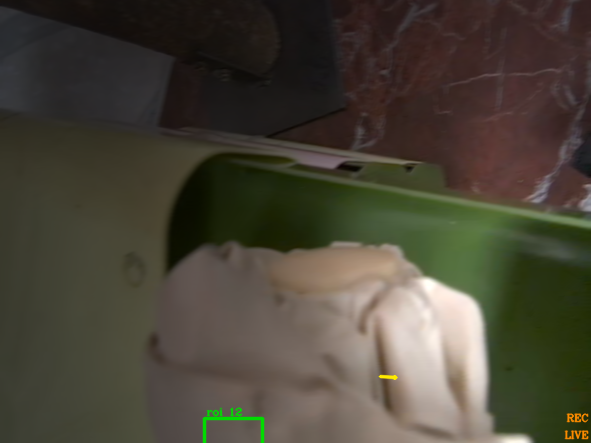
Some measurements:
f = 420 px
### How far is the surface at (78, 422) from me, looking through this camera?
14.7 centimeters

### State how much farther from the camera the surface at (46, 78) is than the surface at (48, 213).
26.2 centimeters

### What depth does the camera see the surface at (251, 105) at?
37.8 centimeters

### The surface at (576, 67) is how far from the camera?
24.1 centimeters

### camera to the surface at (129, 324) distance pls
12.2 centimeters

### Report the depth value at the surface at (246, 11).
32.4 centimeters

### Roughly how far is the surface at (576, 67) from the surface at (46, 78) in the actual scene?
41.7 centimeters

